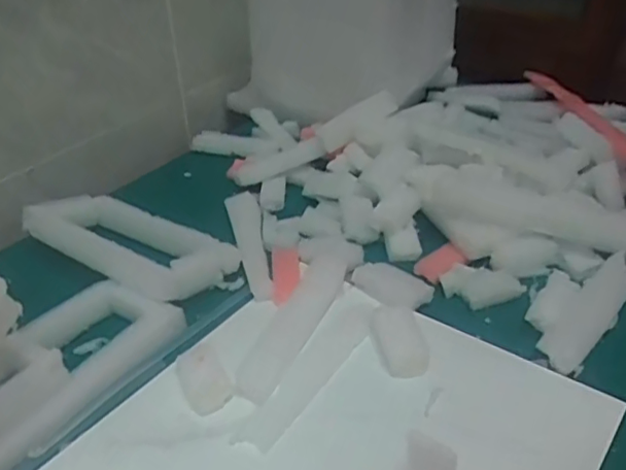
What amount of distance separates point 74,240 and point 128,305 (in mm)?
90

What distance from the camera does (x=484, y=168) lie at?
62.6 centimetres

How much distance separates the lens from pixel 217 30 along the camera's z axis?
828 millimetres

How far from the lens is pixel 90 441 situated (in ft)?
1.457

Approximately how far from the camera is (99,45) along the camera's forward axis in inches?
29.34

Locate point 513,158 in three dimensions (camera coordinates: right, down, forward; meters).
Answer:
(0.200, -0.077, 0.630)

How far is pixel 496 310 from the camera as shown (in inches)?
21.37

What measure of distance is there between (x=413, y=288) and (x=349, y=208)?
12.3 centimetres

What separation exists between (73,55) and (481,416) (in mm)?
583

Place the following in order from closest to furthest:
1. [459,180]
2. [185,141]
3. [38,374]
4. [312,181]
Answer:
[38,374] < [459,180] < [312,181] < [185,141]

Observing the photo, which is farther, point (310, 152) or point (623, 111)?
point (623, 111)

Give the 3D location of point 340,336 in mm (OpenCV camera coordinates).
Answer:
(22, 81, 505)

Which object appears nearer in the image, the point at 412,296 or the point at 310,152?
the point at 412,296

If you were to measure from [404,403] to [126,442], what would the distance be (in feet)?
0.654

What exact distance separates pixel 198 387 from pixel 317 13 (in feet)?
1.664

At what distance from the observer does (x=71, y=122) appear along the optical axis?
2.414ft

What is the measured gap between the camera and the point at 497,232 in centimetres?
58.4

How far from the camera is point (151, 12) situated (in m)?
0.785

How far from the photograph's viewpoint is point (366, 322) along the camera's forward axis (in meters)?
0.510

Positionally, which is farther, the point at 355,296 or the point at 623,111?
the point at 623,111

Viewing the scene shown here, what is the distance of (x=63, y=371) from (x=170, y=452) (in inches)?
4.09

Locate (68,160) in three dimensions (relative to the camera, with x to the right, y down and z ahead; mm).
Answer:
(-285, -87, 735)

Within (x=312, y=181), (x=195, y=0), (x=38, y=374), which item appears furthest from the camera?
(x=195, y=0)
